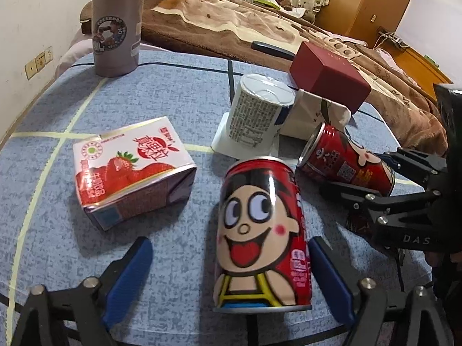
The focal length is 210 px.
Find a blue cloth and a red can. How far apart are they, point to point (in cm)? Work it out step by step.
Blue cloth: at (184, 87), depth: about 22.5 cm
Red can: at (262, 258), depth: about 8.5 cm
Offset in the image plane: about 15.6 cm
Depth offset = 22.5 - 8.5 = 14.0 cm
Total distance = sqrt(offset in the image plane^2 + depth offset^2) = sqrt(15.6^2 + 14.0^2) = 21.0 cm
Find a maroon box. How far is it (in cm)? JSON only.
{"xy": [323, 73], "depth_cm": 23.4}
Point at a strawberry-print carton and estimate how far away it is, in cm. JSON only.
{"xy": [134, 169], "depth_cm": 11.0}
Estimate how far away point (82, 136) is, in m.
0.15
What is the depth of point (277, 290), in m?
0.08
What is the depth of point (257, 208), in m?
0.10
